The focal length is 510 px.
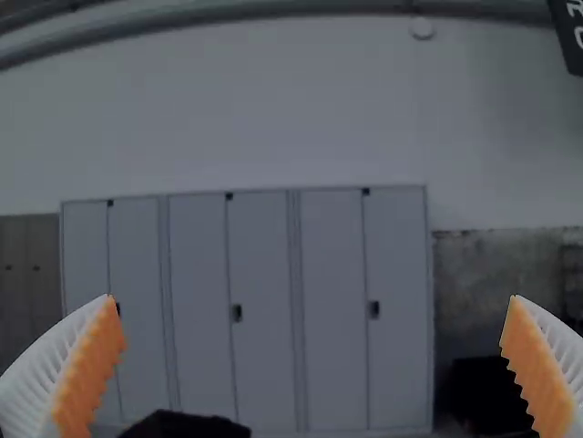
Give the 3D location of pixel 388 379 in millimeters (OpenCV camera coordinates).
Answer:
(530, 1132, 3600)

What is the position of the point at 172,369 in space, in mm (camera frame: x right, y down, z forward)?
(-1145, 1110, 3680)

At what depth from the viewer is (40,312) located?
3.88 m

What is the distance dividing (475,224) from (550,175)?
35.66 inches

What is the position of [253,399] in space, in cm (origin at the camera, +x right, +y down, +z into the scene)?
(-49.2, 131.0, 363.6)

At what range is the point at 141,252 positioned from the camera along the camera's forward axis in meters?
3.75

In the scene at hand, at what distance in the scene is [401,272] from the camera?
142.97 inches

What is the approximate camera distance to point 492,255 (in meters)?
4.17

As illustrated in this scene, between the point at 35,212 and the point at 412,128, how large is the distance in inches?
140.41

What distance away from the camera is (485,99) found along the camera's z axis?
422.3 centimetres

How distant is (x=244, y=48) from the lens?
4239mm

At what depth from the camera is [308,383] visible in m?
3.63

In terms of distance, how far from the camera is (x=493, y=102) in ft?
13.84

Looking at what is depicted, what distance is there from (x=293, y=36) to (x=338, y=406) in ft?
10.40

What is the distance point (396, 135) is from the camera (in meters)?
4.18

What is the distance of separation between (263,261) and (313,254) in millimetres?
373

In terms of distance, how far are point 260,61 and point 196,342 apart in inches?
96.52

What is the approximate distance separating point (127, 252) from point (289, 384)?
64.67 inches
